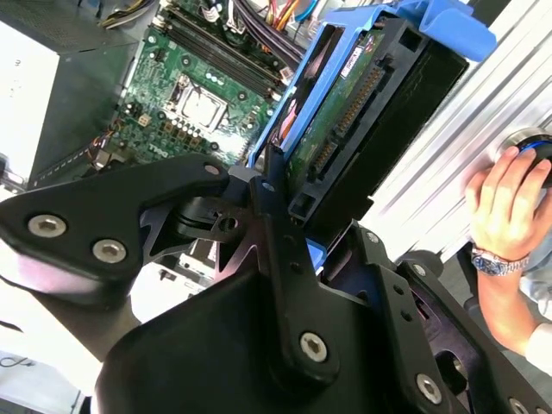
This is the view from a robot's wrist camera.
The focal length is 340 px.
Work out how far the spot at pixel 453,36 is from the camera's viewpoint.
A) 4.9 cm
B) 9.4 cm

B)

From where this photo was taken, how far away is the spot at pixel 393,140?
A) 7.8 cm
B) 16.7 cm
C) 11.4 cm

C)

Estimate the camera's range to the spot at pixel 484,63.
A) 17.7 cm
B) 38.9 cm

B)

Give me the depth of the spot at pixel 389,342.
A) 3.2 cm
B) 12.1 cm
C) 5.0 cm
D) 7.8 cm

D)

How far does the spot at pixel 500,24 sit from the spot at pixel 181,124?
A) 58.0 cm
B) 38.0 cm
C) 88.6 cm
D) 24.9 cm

B)

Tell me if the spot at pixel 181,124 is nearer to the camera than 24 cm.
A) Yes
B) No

B)

